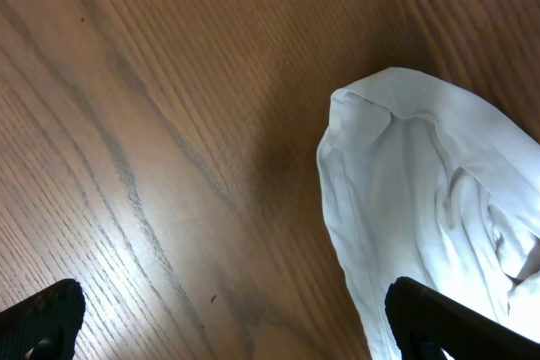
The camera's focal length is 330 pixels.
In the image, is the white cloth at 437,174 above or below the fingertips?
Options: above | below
above
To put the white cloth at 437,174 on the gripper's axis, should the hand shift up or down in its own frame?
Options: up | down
down
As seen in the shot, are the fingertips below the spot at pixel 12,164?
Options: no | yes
yes
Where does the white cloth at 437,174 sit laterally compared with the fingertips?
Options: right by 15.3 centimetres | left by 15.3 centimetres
right by 15.3 centimetres
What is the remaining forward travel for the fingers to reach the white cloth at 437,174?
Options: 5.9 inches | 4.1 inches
5.9 inches
